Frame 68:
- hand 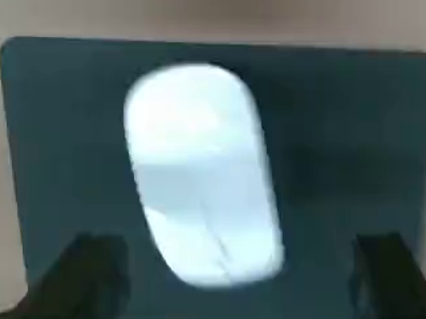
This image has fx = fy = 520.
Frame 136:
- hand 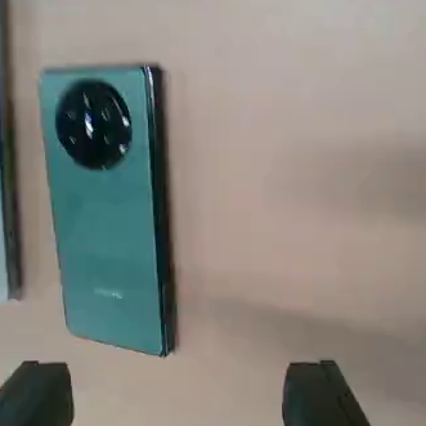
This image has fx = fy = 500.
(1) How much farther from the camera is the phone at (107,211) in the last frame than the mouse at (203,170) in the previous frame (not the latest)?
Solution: 0.036 metres.
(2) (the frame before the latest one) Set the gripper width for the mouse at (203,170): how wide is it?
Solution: About 0.058 metres.
